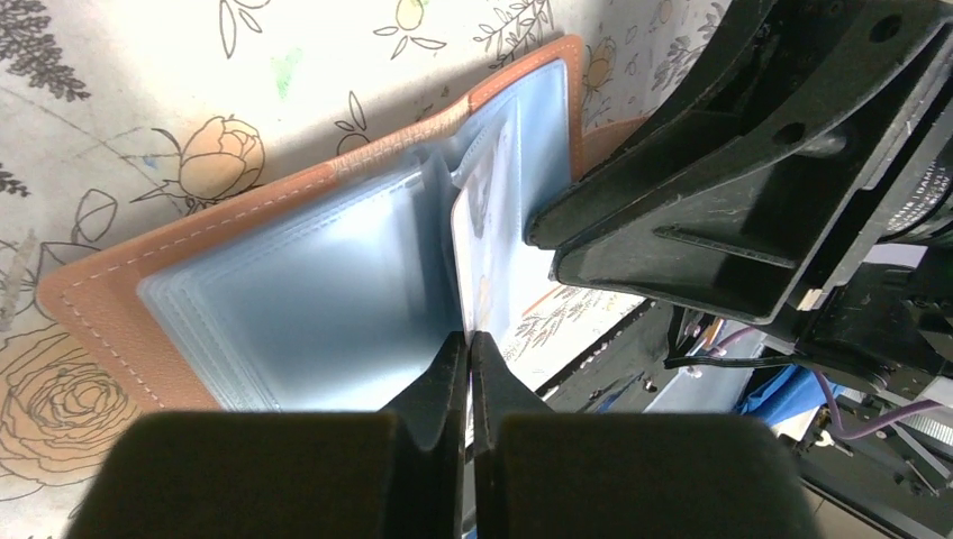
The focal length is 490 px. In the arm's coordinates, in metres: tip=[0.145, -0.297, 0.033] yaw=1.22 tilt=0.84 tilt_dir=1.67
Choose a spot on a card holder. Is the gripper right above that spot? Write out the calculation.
Card holder: pixel (306, 314)
Spot straight below the gripper: (449, 321)
Error right in the image ≈ -0.044 m
Error up in the image ≈ 0.024 m
Image right, in the arm's axes = (cos(yaw), sin(yaw)) = (cos(1.22), sin(1.22)) = (0.344, 0.939)
Image up, in the arm's axes = (-sin(yaw), cos(yaw)) = (-0.939, 0.344)
Move = error right * image right + error up * image up = -0.044 * (0.344, 0.939) + 0.024 * (-0.939, 0.344) = (-0.038, -0.033) m
Goal = tip + move = (0.145, -0.297) + (-0.038, -0.033) = (0.107, -0.330) m
Distance to move = sqrt((-0.038)^2 + (-0.033)^2) = 0.050 m
Lined up (within 0.02 m)? 0.050 >= 0.02, so no
